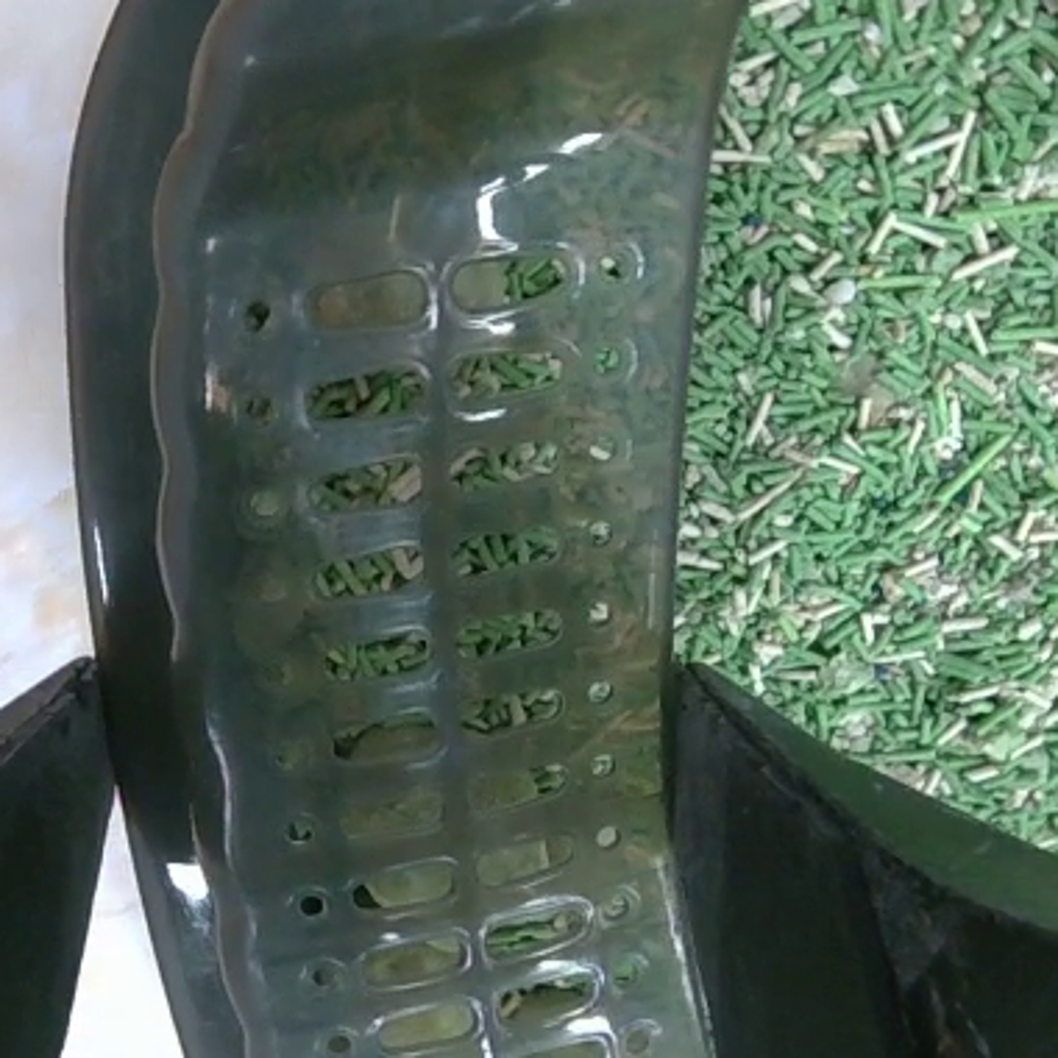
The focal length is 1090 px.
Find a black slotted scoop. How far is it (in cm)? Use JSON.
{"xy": [430, 204], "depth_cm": 11.5}
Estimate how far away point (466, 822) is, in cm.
13.4
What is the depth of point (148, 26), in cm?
11.6
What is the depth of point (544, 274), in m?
0.118
